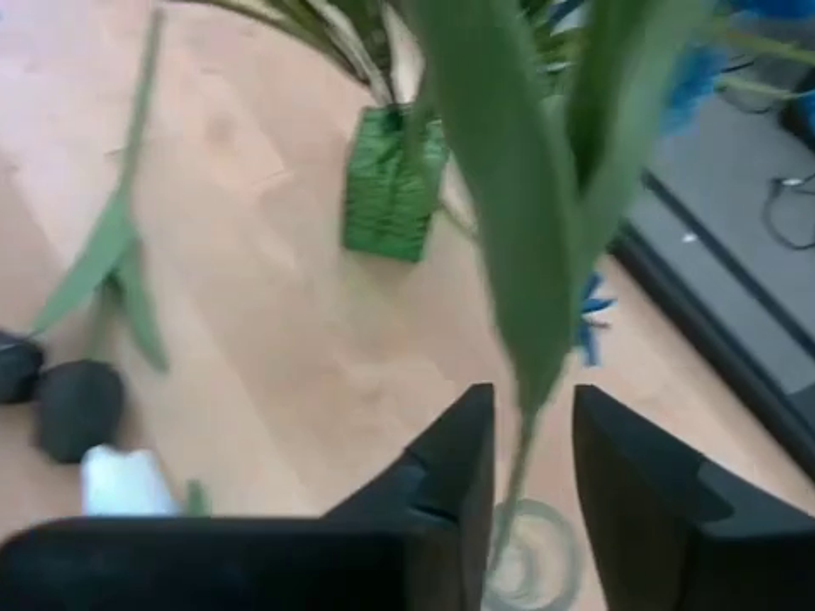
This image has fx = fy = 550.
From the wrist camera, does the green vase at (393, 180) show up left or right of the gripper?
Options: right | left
left
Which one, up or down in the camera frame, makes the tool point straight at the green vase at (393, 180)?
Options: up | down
up
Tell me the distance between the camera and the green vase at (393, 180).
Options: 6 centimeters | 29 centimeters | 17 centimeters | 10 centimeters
29 centimeters
